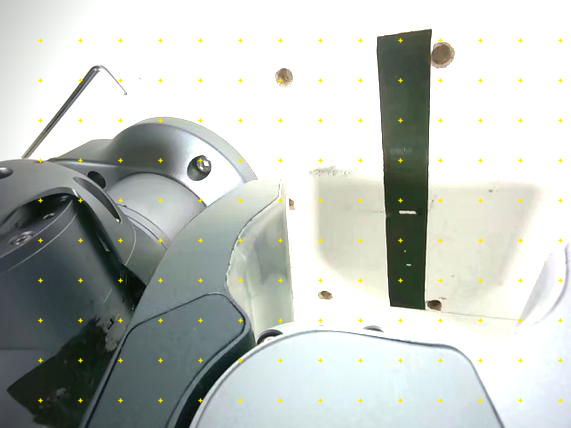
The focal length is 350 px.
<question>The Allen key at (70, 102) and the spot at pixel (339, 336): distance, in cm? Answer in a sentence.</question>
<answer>It's about 21.0 centimetres.</answer>
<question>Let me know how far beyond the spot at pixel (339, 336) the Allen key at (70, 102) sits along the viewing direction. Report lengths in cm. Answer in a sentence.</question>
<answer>The Allen key at (70, 102) sits 13.9 centimetres further back.</answer>
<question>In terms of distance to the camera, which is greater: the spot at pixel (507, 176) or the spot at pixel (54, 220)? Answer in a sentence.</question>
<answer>That would be the spot at pixel (507, 176).</answer>
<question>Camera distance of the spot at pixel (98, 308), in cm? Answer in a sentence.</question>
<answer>I'd estimate 12.4 centimetres.</answer>
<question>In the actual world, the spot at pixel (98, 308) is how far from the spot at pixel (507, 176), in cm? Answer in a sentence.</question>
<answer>That's roughly 17.2 centimetres.</answer>
